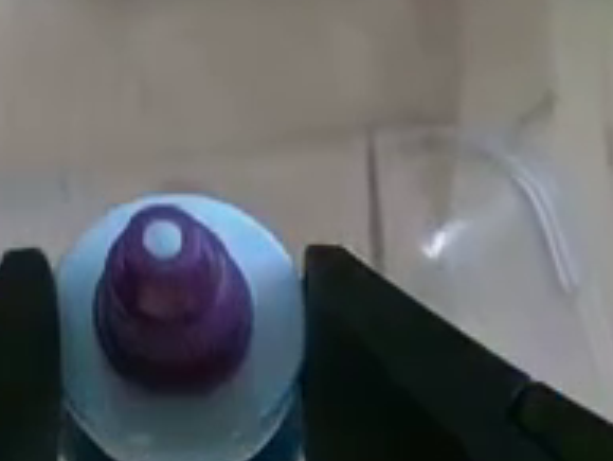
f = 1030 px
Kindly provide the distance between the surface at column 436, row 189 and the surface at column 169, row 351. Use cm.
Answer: 14.4 cm
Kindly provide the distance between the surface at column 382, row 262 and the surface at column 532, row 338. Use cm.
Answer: 3.4 cm
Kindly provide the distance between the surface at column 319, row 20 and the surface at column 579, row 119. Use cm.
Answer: 6.2 cm
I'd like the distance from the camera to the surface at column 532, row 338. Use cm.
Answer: 23.1 cm
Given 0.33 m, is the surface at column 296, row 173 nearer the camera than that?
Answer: yes
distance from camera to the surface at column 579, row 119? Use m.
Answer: 0.247 m
